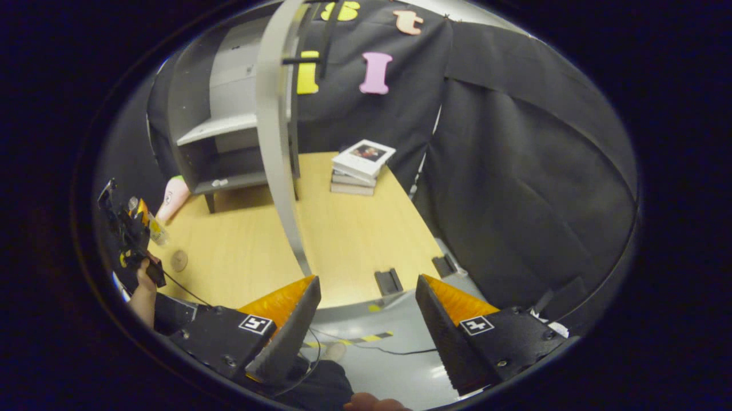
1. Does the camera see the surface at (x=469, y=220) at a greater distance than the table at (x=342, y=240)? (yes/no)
yes
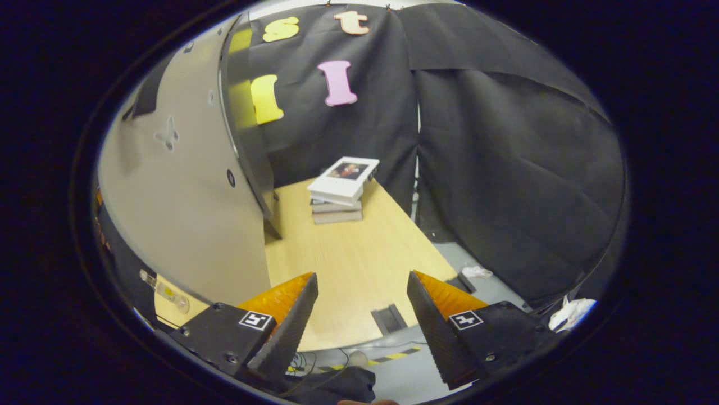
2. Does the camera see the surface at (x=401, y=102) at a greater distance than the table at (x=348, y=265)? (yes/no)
yes
